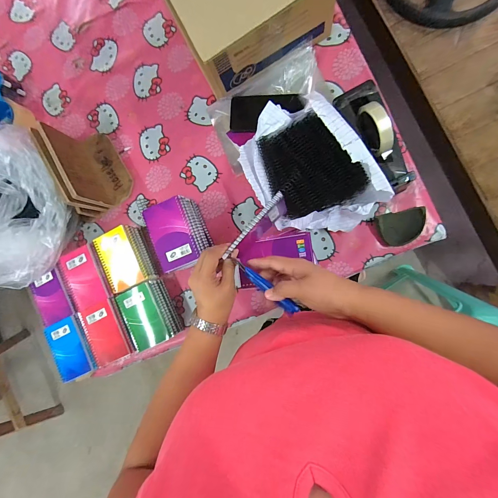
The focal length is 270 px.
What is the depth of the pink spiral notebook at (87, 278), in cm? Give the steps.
Edge pixels: (71, 251), (95, 305)
True size ≈ 13.6 cm
Size in pixels = √((95 − 71)² + (305 − 251)²) = 59 px
Distance from the camera = focal length × true size / size in pixels = 270 × 13.6 / 59 = 62.2 cm
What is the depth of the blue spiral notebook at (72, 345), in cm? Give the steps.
Edge pixels: (59, 321), (80, 378)
True size ≈ 14.0 cm
Size in pixels = √((80 − 59)² + (378 − 321)²) = 61 px
Distance from the camera = focal length × true size / size in pixels = 270 × 14.0 / 61 = 62.0 cm
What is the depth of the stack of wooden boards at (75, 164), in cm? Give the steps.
Edge pixels: (42, 122), (96, 217)
True size ≈ 24.7 cm
Size in pixels = √((96 − 42)² + (217 − 122)²) = 109 px
Distance from the camera = focal length × true size / size in pixels = 270 × 24.7 / 109 = 61.2 cm
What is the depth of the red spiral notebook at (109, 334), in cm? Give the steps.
Edge pixels: (93, 305), (115, 361)
True size ≈ 13.5 cm
Size in pixels = √((115 − 93)² + (361 − 305)²) = 60 px
Distance from the camera = focal length × true size / size in pixels = 270 × 13.5 / 60 = 60.8 cm
